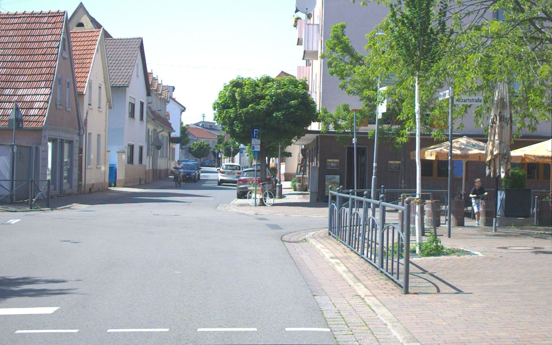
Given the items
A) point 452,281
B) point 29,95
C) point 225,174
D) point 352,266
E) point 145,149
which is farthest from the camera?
point 225,174

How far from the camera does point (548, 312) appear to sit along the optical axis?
944 cm

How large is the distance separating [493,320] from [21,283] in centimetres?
634

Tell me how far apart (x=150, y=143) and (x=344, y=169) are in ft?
84.7

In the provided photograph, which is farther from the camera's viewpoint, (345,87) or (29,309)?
(345,87)

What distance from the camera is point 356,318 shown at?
9.35m

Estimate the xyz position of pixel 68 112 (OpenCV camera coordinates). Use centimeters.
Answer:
(-836, -229, 4015)

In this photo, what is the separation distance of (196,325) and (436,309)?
249cm

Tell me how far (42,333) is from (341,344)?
2607 millimetres

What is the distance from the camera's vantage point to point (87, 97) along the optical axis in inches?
1754

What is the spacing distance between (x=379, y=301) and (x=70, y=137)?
3178 centimetres

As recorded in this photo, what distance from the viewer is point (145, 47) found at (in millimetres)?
60560

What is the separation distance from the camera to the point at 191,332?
843cm

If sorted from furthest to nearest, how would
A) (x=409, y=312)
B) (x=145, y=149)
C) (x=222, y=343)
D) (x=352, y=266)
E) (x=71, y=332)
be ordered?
(x=145, y=149) > (x=352, y=266) > (x=409, y=312) > (x=71, y=332) > (x=222, y=343)

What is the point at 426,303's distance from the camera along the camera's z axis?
10213mm

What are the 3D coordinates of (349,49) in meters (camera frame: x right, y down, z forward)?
(2.67, -4.23, 34.90)

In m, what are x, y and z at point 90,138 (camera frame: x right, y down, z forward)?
(-8.33, -1.37, 44.75)

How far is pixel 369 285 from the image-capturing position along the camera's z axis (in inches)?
464

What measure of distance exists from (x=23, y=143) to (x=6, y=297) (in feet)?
75.5

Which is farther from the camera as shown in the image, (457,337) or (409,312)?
(409,312)

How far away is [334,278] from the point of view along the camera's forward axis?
42.9 feet

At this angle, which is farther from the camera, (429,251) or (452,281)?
(429,251)

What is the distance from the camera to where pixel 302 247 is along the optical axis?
748 inches
